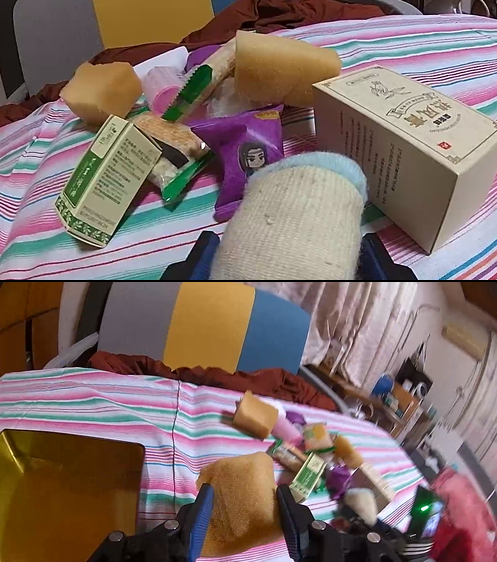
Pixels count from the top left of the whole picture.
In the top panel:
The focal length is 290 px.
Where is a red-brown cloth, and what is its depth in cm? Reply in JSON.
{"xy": [283, 12], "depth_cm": 55.4}
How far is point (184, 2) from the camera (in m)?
0.750
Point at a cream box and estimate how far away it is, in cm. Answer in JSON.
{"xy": [413, 153], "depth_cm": 11.0}
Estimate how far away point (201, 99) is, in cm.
19.1
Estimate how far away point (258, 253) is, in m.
0.090
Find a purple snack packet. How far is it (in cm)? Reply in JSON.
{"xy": [245, 153], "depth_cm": 14.5}
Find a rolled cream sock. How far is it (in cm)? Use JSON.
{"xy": [291, 246], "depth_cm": 9.0}
